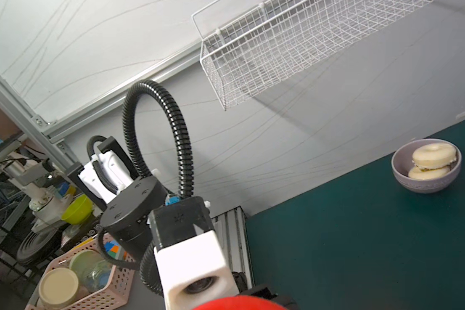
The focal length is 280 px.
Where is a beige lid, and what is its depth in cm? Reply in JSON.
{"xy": [59, 281], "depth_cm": 71.4}
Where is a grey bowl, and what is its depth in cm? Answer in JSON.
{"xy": [401, 159], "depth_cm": 60.9}
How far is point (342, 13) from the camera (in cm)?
56.1
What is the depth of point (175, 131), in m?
0.194
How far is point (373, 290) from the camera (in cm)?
49.7
